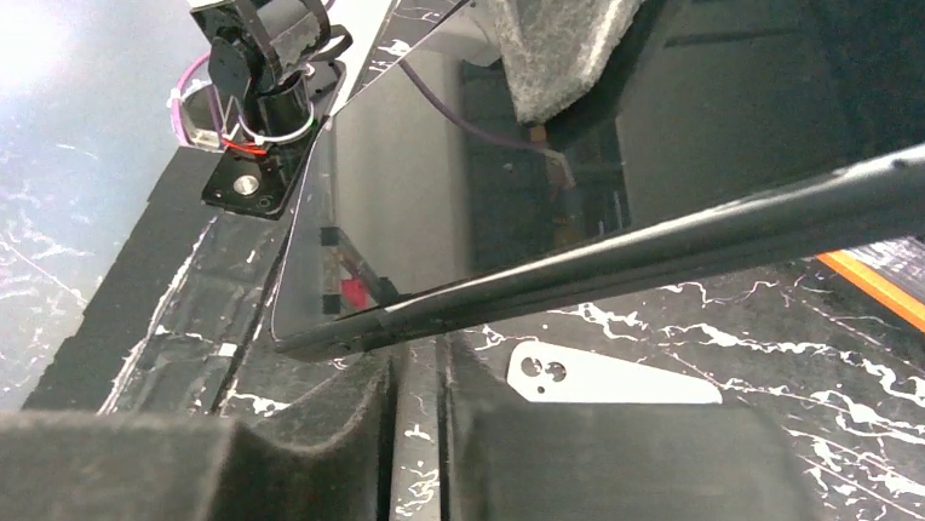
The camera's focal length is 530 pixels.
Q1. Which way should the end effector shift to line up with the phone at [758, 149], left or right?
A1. right

